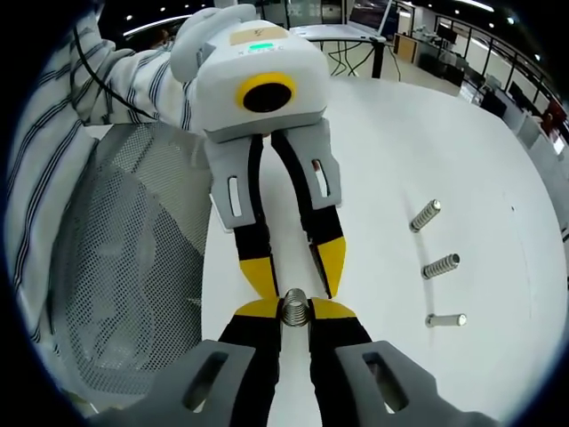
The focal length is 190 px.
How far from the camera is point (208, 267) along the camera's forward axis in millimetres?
206

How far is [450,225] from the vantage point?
0.196 meters

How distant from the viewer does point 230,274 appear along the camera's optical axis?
20.0 centimetres

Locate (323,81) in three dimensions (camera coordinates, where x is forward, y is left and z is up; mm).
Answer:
(72, -15, 65)

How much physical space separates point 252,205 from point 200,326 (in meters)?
0.206

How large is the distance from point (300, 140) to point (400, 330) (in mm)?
207

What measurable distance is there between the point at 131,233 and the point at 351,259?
26.0 centimetres

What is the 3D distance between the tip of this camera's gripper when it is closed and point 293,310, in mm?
16

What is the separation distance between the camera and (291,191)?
244 mm

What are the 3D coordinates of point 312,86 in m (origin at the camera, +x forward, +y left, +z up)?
(0.074, -0.010, 0.062)

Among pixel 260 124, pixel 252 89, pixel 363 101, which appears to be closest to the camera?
pixel 252 89

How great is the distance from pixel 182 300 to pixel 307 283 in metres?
0.166

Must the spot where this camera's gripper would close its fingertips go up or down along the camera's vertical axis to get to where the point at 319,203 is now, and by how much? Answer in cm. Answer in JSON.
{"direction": "up", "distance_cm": 7.1}

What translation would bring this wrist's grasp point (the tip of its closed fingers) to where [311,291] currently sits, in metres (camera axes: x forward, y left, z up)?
(0.058, -0.017, -0.014)

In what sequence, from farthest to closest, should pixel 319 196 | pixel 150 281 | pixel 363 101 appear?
pixel 363 101 → pixel 150 281 → pixel 319 196

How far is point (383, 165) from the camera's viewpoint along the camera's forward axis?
252mm

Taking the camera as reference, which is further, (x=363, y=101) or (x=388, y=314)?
(x=363, y=101)

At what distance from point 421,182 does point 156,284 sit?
391mm

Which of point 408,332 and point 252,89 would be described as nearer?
point 252,89

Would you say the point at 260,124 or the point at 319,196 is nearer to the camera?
the point at 260,124

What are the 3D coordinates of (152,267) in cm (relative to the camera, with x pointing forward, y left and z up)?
(18.1, 17.2, -6.1)

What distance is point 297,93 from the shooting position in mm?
77

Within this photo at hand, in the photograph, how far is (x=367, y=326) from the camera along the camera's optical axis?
159 millimetres

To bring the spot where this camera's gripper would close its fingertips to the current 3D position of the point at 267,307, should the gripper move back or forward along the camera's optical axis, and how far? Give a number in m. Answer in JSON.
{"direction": "back", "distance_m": 0.029}

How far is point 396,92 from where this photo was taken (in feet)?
1.240

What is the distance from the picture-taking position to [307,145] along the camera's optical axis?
11.9 centimetres

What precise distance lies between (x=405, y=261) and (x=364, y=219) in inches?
2.85
